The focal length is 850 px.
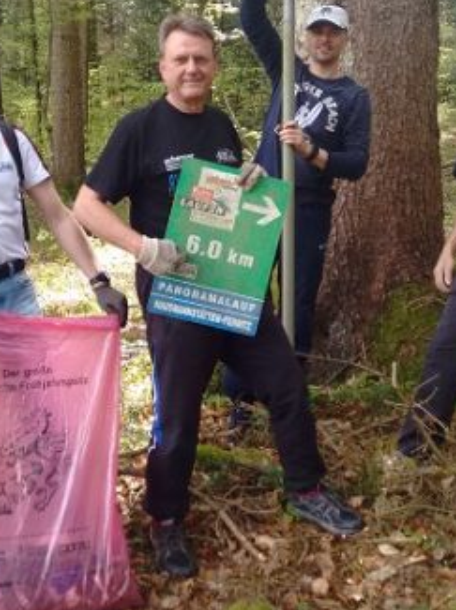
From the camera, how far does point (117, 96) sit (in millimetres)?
18264

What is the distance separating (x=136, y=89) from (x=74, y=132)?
4234 mm

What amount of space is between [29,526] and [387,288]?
2533 mm

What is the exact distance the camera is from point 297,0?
4956 mm

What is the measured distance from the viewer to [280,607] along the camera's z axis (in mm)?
3435

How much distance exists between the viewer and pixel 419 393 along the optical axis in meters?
4.26

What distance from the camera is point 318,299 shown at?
16.5 feet

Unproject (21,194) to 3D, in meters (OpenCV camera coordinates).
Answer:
(-0.93, -0.50, 3.80)

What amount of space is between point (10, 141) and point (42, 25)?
62.0 ft

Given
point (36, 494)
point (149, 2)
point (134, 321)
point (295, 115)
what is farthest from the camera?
point (149, 2)

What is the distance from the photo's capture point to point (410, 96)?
4847 millimetres

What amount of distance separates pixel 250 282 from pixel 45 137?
17.3m

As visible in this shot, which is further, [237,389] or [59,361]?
[237,389]

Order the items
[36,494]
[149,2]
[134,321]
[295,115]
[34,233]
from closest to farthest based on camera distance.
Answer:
[36,494], [295,115], [134,321], [34,233], [149,2]

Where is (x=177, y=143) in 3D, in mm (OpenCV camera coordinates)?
(-202, -642, 3353)

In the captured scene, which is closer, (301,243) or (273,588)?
(273,588)

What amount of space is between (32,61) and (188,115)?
61.5 feet

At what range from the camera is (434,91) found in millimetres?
4923

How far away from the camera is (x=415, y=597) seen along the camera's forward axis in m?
3.44

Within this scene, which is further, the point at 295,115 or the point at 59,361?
the point at 295,115

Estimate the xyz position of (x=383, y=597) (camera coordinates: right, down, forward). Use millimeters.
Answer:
(603, 1127, 3443)

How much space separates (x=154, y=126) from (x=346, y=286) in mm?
1981

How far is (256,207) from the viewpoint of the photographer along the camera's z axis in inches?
134
